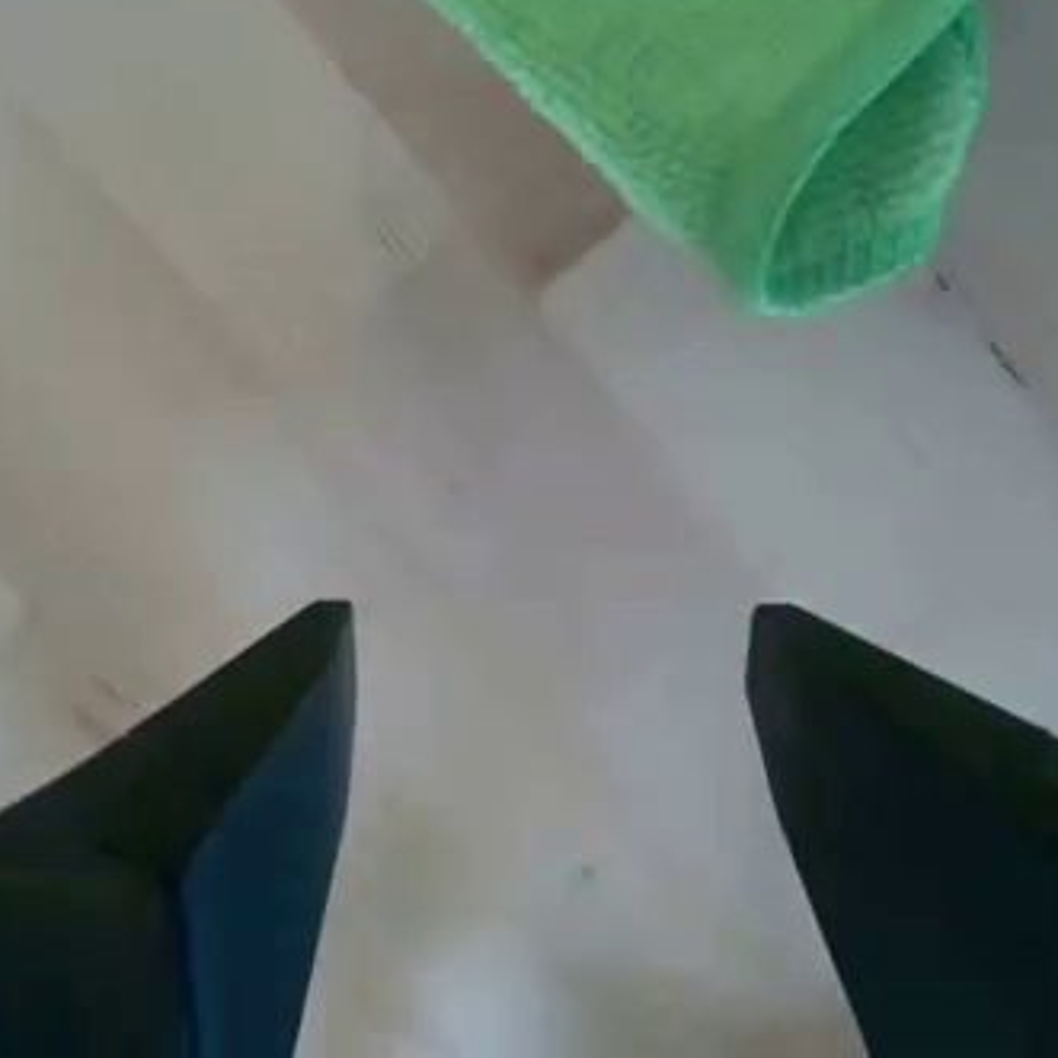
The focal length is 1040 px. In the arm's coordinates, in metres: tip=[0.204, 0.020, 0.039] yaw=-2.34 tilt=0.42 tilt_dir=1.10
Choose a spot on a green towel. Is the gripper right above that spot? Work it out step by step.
Green towel: pixel (739, 46)
Spot straight below the gripper: (691, 453)
Gap right in the image ≈ 0.004 m
Gap up in the image ≈ 0.057 m
Image right, in the arm's axes = (cos(yaw), sin(yaw)) = (cos(-2.34), sin(-2.34)) = (-0.696, -0.718)
Image up, in the arm's axes = (-sin(yaw), cos(yaw)) = (0.718, -0.696)
Move = gap right × image right + gap up × image up = 0.004 × (-0.696, -0.718) + 0.057 × (0.718, -0.696) = (0.038, -0.043) m
Goal = tip + move = (0.204, 0.020) + (0.038, -0.043) = (0.242, -0.023) m
Length of the move = √(0.038² + (-0.043)²) = 0.057 m
Lined up (within 0.02 m)? 0.057 ≥ 0.02, so no
